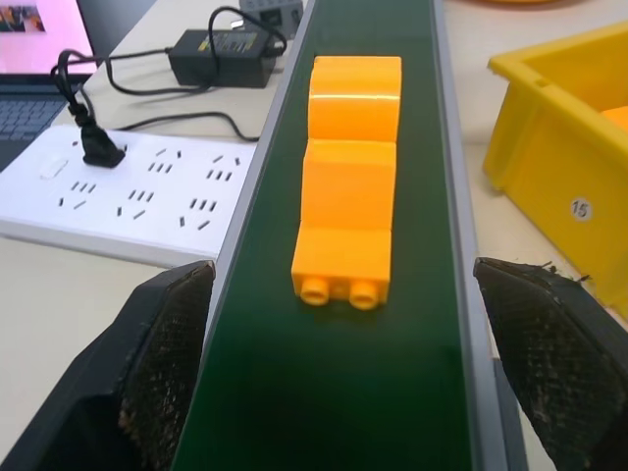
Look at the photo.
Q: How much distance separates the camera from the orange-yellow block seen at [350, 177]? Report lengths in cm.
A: 12.3
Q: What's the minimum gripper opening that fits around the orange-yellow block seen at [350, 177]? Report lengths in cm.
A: 2.9
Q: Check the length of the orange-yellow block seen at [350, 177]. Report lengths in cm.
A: 8.2
